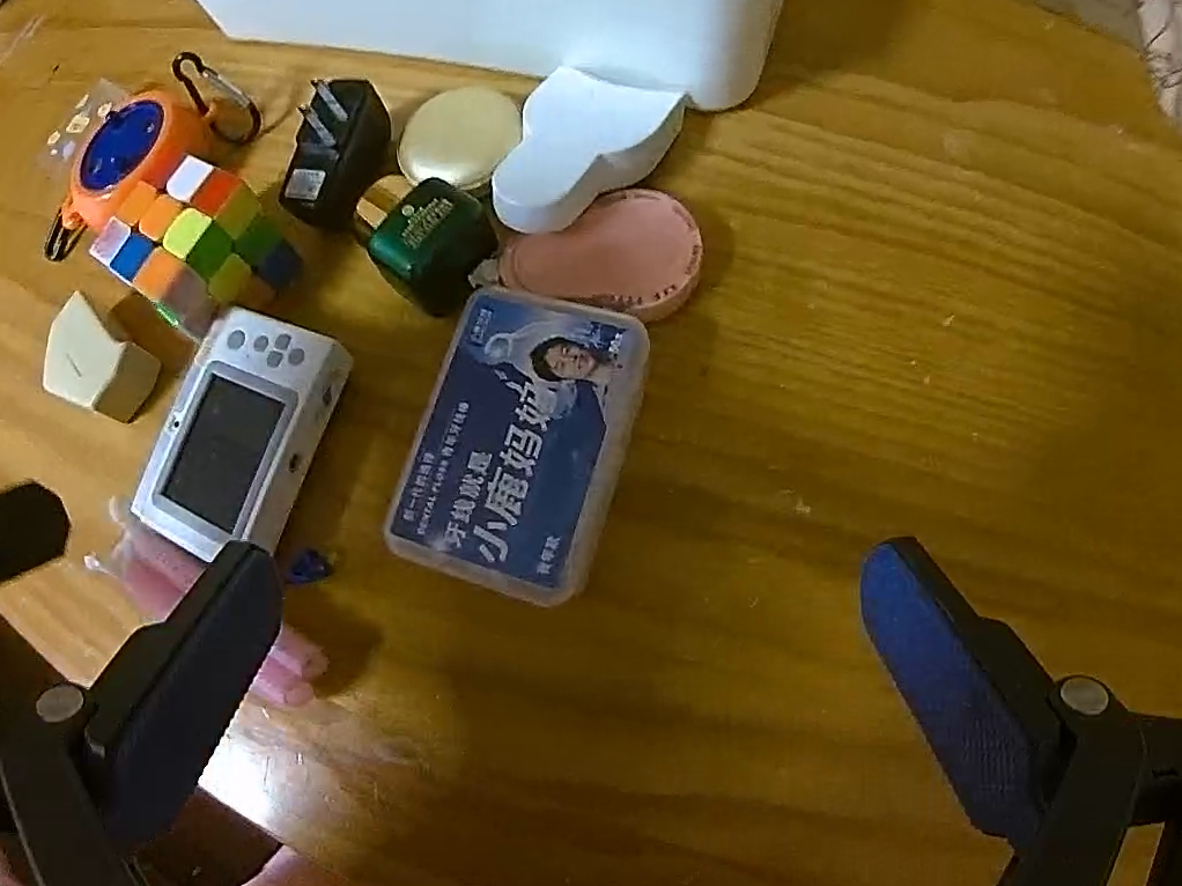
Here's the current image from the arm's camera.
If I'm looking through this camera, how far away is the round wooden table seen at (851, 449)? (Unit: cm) around 25.6 centimetres
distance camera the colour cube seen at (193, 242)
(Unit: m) around 0.250 metres
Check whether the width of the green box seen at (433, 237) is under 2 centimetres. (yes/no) no
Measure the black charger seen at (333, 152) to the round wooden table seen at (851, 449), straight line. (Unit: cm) around 24.6 centimetres
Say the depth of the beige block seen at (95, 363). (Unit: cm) around 26.4 centimetres
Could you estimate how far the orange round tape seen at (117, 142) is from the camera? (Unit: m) around 0.299 metres
